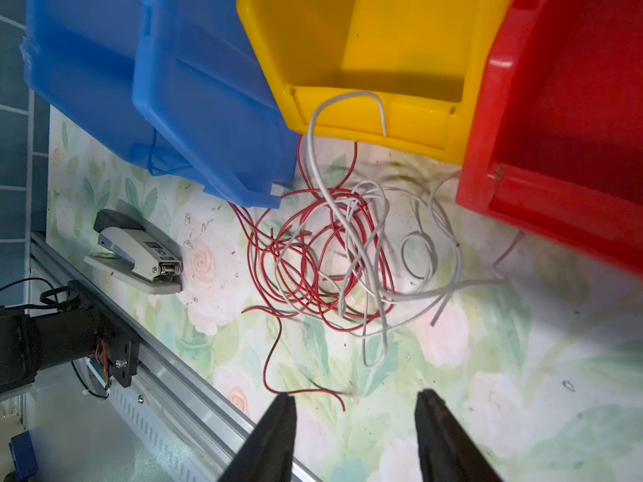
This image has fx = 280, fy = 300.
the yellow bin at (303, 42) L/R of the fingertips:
left
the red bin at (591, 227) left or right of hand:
right
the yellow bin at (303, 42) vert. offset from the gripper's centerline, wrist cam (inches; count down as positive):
-4.5
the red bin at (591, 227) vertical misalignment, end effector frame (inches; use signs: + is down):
-1.8
